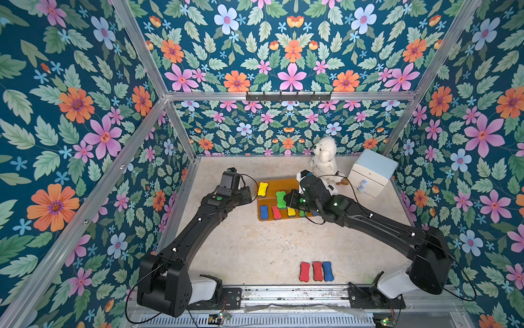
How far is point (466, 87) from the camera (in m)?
0.724
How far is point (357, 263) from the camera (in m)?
0.836
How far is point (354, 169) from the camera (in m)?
1.006
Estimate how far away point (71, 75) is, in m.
0.553
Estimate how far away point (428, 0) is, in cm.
69.7
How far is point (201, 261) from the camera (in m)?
0.848
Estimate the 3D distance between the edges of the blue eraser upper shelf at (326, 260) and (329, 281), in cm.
7.4
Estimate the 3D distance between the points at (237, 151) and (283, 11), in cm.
74.2
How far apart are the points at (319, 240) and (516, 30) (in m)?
0.927
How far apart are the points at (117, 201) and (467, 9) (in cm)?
139.9
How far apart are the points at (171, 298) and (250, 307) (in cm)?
42.2
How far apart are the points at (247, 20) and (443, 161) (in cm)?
95.4
